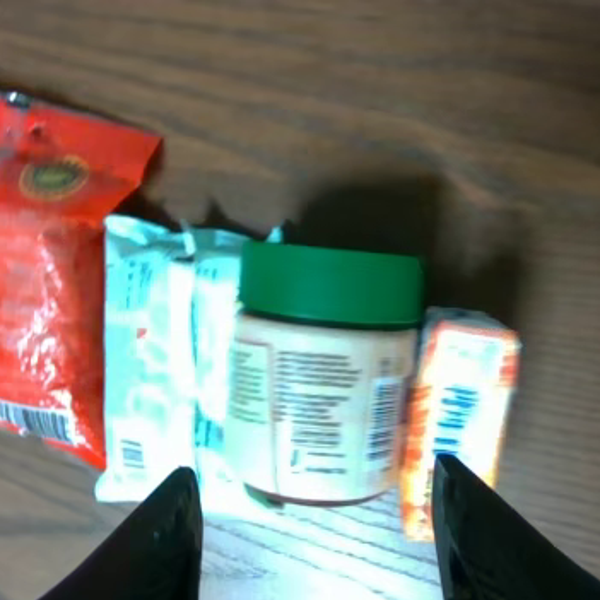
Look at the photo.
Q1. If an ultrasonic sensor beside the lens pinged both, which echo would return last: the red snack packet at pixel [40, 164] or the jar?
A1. The red snack packet

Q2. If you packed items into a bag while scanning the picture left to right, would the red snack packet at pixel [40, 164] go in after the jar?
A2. No

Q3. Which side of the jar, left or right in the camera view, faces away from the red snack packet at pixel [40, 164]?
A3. Right

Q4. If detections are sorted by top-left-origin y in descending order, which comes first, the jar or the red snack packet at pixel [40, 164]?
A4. The jar

